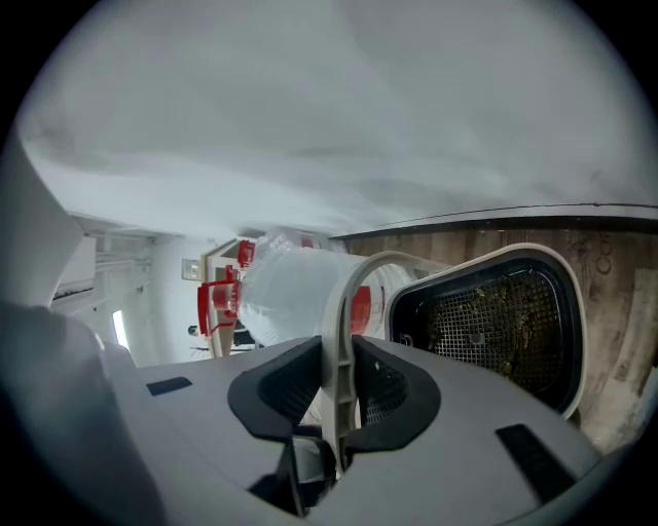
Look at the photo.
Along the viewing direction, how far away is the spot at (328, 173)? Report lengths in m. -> 0.201
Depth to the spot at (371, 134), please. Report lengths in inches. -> 4.6
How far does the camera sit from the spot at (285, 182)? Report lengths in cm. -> 24.2
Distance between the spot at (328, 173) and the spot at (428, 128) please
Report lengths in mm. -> 138
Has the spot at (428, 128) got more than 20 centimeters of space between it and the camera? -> no
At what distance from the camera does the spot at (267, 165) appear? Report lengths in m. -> 0.190
